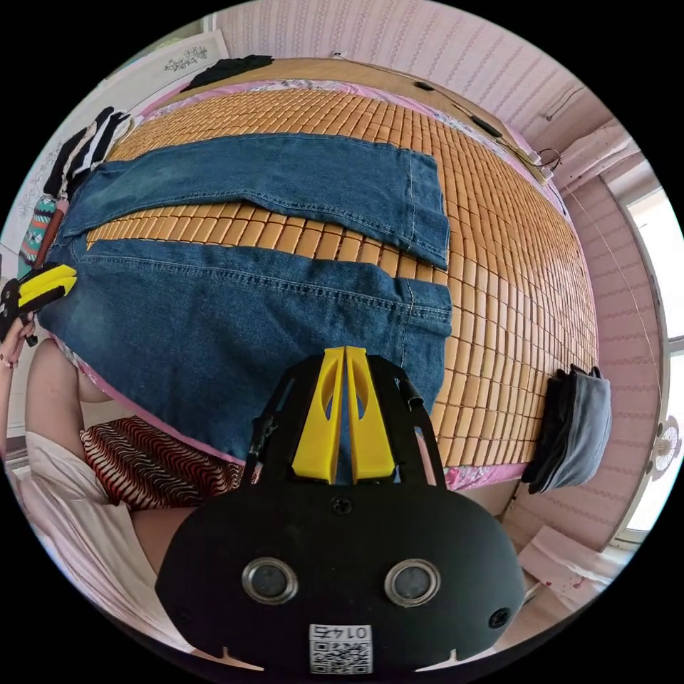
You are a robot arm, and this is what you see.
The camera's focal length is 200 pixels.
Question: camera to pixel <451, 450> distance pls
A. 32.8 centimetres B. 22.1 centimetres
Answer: B. 22.1 centimetres

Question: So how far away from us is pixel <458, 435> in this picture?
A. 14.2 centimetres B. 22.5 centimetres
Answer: B. 22.5 centimetres

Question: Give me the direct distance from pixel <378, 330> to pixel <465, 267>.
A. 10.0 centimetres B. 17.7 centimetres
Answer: B. 17.7 centimetres

